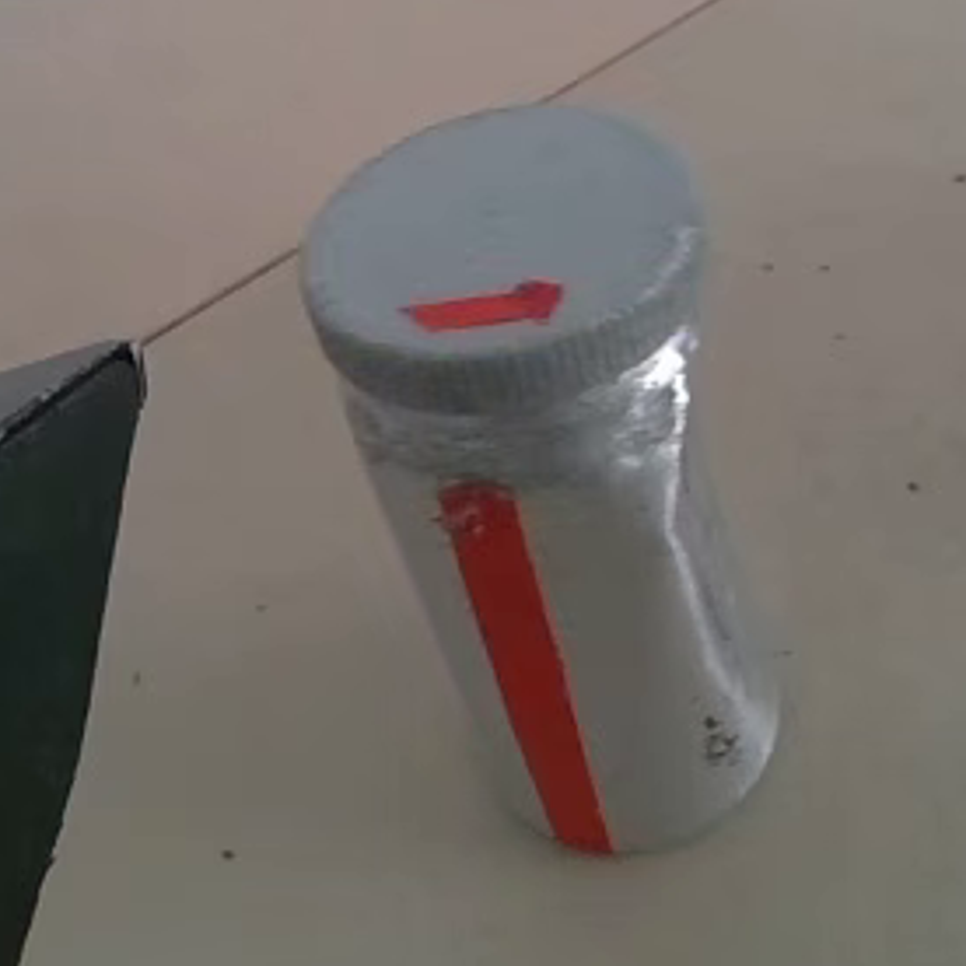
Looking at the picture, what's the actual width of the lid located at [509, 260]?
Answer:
I'd estimate 4.6 cm.
